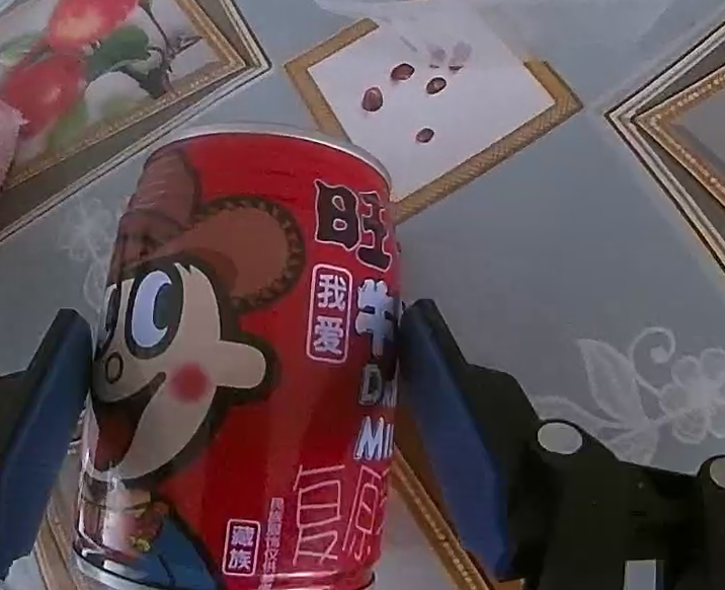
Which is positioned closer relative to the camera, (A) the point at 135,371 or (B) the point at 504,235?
(A) the point at 135,371

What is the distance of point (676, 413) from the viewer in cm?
13.4

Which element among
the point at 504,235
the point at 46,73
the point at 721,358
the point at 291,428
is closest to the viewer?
the point at 291,428

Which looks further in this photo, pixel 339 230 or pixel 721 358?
pixel 721 358

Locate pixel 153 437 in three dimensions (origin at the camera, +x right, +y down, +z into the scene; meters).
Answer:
(-0.034, 0.025, 0.100)

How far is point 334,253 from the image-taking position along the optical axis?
111mm

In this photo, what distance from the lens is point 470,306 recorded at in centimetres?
15.8

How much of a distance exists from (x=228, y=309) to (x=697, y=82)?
0.460ft

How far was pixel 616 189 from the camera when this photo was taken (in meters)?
0.153

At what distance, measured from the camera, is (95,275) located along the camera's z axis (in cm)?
18.9

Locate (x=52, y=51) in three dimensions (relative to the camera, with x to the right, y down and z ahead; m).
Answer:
(-0.130, -0.100, 0.224)

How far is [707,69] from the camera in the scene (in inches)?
5.93

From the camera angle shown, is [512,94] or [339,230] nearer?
[339,230]

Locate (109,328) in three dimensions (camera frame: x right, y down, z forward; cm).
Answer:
(-4.6, 0.7, 10.9)

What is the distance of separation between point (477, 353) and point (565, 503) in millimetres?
81

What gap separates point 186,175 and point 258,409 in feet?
0.147

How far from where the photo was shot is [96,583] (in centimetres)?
16.2

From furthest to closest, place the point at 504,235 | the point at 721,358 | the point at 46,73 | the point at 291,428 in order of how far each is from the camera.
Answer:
the point at 46,73 > the point at 504,235 > the point at 721,358 > the point at 291,428

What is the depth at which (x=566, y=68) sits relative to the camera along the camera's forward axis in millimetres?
165

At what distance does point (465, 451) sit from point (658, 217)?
9.2 centimetres

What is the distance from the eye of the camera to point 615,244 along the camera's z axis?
150 millimetres

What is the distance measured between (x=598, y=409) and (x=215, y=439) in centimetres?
9.1

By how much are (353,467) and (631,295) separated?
0.082 metres
